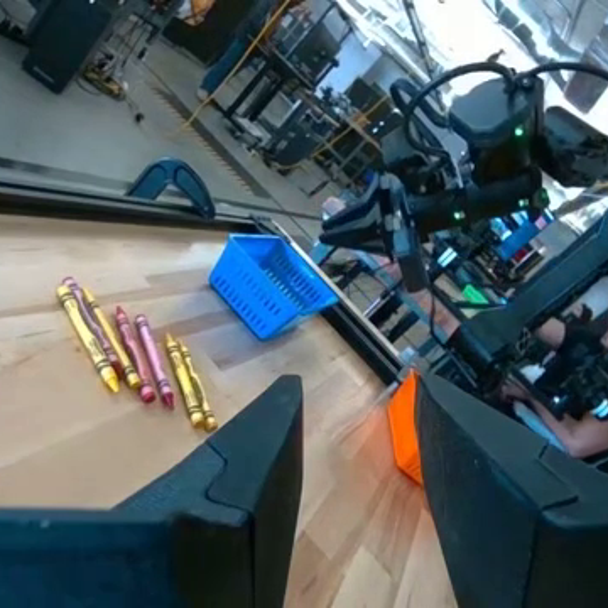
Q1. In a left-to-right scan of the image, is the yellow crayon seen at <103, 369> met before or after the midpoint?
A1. Before

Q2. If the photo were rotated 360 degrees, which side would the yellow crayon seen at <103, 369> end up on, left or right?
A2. Left

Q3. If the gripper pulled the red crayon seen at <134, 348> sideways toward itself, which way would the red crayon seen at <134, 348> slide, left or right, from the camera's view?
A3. Right

